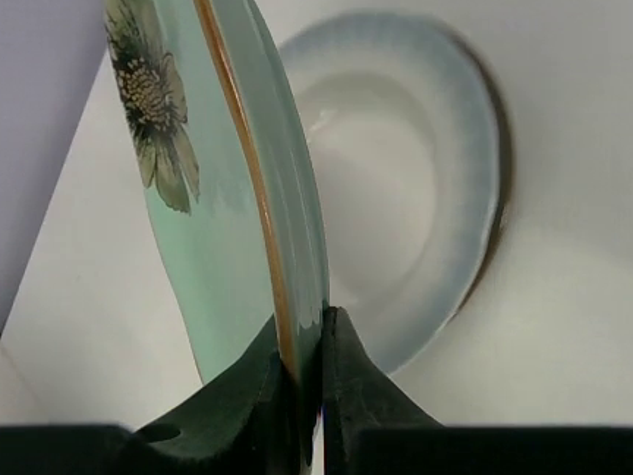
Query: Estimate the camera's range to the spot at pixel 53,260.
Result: The camera is 0.599 m from the spot at pixel 53,260.
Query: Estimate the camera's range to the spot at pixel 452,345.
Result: The camera is 0.311 m from the spot at pixel 452,345.
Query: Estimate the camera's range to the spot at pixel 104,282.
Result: The camera is 0.533 m from the spot at pixel 104,282.
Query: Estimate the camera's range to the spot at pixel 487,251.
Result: The camera is 0.308 m from the spot at pixel 487,251.
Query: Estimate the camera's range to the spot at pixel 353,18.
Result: The camera is 0.361 m from the spot at pixel 353,18.
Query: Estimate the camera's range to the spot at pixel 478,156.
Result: The camera is 0.293 m from the spot at pixel 478,156.
